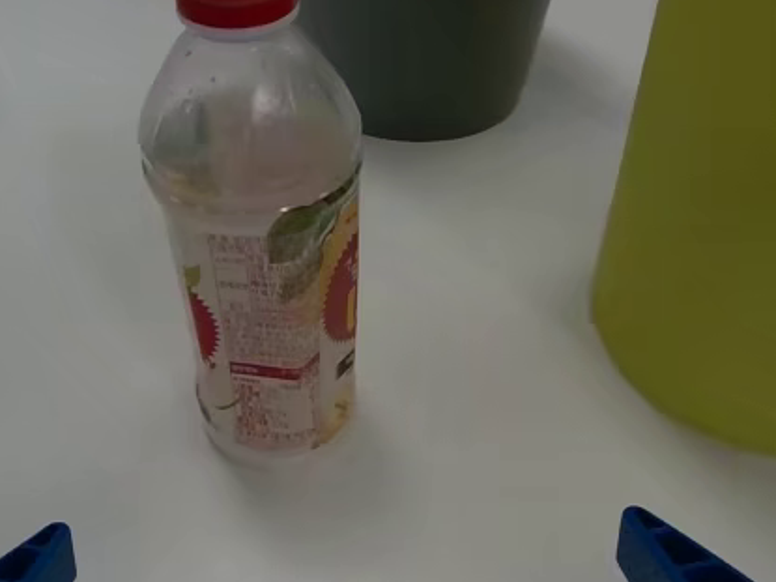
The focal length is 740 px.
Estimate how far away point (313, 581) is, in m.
0.285
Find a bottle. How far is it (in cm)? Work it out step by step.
Position in the image: (251, 160)
Edges: (146, 177), (358, 177)
Size in pixels = 358 - 146 = 212 px
Physical size: about 6.2 cm
Distance = focal length * physical size / size in pixels = 740 * 6.2 / 212 = 21.6 cm
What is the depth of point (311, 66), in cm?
20.4
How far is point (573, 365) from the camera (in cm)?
35.7
